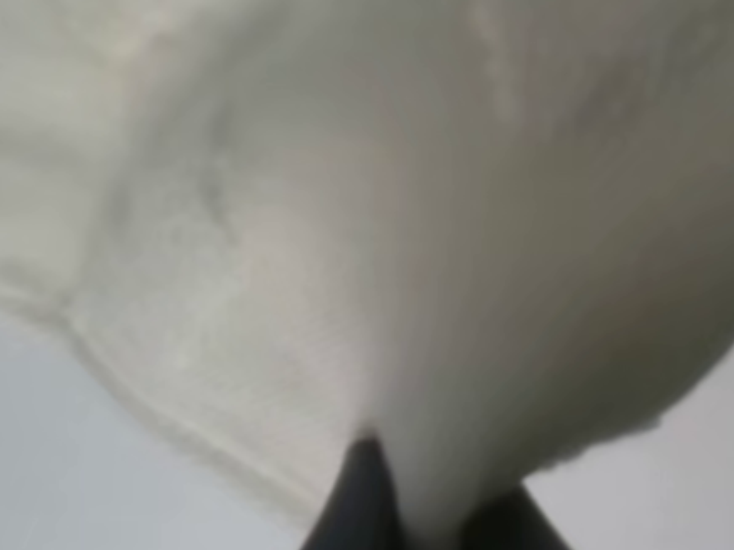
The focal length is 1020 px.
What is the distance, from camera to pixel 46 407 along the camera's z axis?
0.212 meters

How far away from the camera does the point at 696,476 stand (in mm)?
175

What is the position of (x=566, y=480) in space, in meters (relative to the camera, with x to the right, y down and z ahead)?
(0.035, 0.036, 0.183)

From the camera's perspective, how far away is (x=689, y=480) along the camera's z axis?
176 millimetres

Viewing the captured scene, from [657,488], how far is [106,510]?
0.367 feet

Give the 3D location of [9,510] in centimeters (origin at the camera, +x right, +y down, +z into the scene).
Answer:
(-7.7, 5.1, 22.6)

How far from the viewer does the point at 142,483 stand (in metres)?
0.213

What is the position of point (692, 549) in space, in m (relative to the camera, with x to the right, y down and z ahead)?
(0.056, 0.047, 0.180)

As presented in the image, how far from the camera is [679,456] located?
0.573 ft

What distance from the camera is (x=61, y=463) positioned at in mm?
217

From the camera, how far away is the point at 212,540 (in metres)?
0.213

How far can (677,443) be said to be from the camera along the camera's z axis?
17.4cm

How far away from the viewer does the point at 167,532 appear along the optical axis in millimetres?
215
